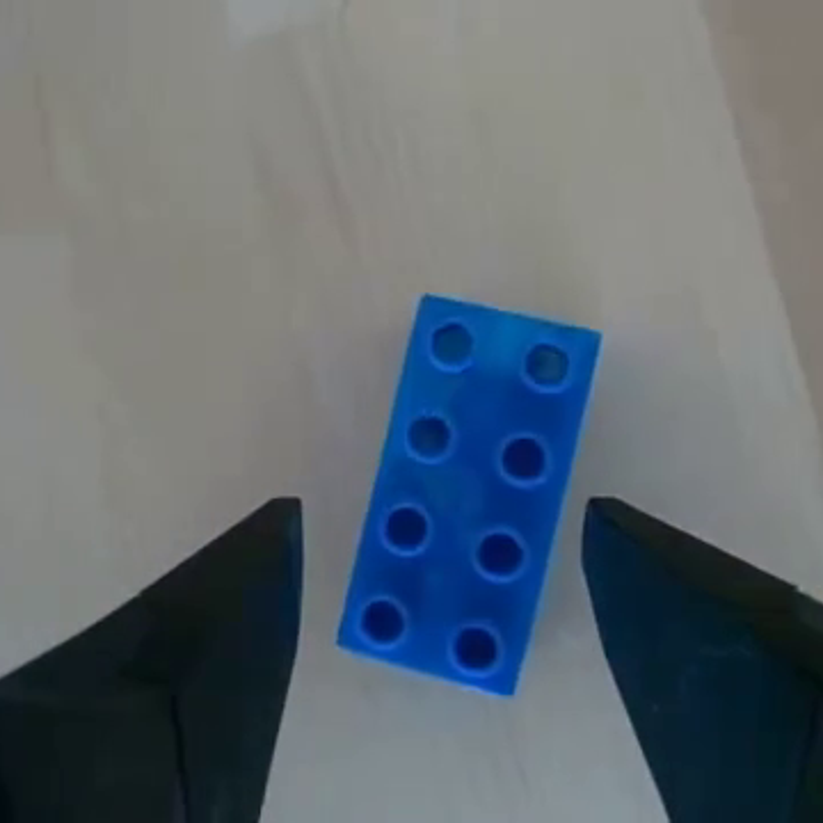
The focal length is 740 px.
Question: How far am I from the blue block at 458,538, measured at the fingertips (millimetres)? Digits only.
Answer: 17

